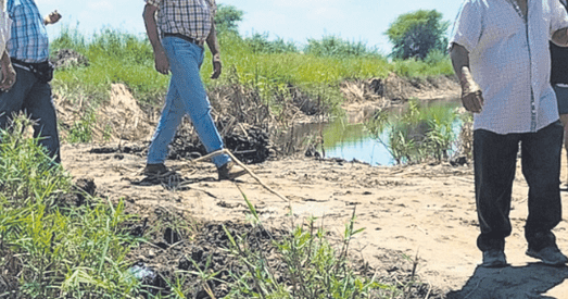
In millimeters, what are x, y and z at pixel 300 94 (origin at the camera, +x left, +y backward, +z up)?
(-323, -18054, 1090)

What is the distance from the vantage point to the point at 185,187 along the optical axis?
647 centimetres

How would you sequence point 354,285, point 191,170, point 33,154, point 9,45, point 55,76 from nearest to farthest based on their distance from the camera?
point 354,285 < point 33,154 < point 9,45 < point 191,170 < point 55,76

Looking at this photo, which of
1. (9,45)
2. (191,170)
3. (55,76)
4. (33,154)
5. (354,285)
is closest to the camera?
(354,285)

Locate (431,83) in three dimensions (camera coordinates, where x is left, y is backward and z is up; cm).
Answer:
(-520, -3219, 233)

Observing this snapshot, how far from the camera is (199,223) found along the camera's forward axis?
511cm

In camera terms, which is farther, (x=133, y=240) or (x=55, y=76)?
(x=55, y=76)

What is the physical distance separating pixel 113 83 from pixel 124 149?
20.1 feet

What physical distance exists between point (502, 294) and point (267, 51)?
2134 centimetres

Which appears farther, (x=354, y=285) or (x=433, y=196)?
(x=433, y=196)

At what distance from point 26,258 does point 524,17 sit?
8.35ft

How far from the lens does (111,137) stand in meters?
11.3

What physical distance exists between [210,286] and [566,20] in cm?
223

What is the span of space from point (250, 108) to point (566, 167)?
3.38 metres

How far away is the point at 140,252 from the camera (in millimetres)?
4676

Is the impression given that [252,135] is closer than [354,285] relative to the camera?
No

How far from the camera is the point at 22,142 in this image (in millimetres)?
4243

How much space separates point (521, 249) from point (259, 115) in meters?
5.31

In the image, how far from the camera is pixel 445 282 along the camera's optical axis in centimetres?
438

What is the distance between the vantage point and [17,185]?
3.96m

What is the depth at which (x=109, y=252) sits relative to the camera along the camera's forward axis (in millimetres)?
3958

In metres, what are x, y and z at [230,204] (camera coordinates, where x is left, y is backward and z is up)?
(0.34, -5.84, -0.35)

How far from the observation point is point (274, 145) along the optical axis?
9.24 m
